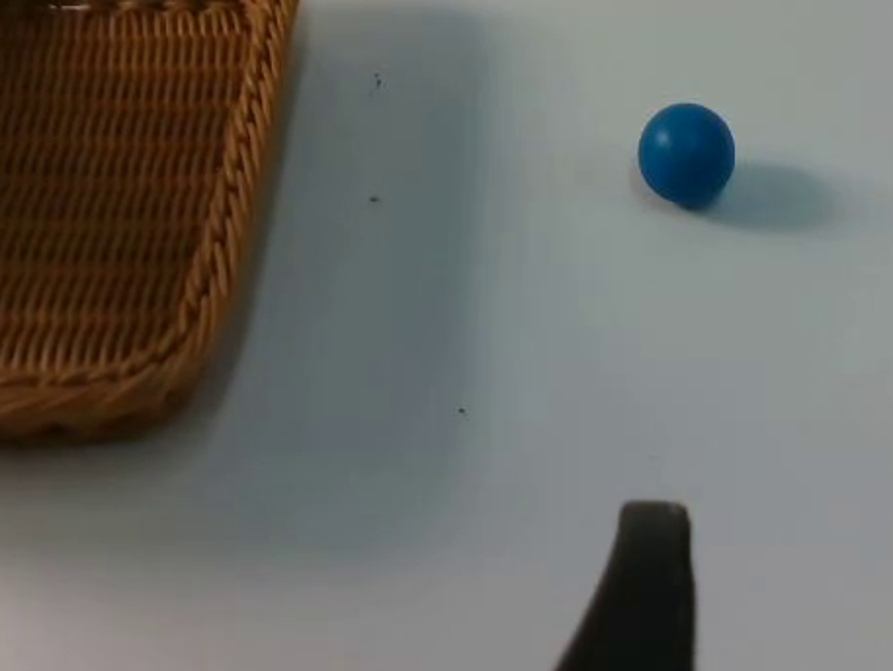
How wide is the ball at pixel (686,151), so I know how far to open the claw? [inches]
1.7 in
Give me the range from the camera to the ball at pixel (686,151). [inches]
19.8 in
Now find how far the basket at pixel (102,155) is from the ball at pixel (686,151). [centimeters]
26.0 cm
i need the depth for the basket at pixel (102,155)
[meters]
0.534 m
